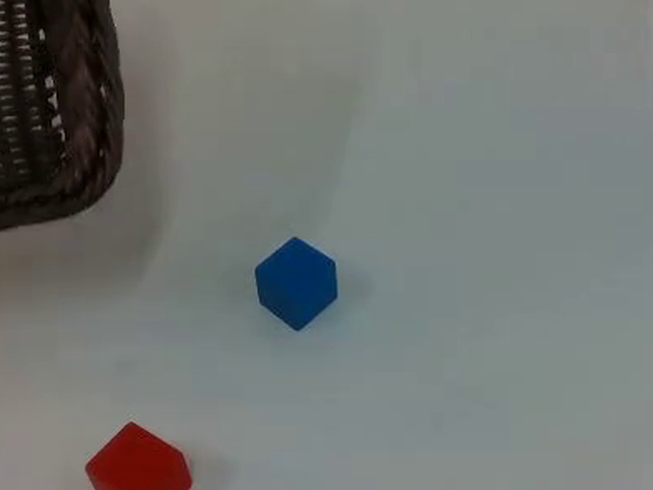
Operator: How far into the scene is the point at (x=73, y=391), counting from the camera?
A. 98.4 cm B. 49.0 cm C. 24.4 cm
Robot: B.
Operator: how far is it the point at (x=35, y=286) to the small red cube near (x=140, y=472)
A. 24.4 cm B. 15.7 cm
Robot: B.
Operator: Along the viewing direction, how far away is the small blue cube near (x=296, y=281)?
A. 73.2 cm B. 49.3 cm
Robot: B.
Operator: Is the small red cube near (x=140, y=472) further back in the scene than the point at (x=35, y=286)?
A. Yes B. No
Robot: B.
